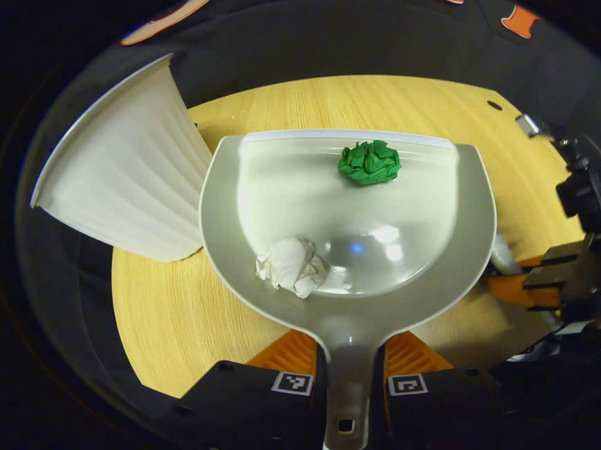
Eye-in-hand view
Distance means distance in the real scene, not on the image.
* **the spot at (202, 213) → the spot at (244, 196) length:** 0.045 m
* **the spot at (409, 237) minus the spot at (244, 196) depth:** -0.025 m
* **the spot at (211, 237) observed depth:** 0.136 m
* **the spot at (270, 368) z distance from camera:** 0.081 m
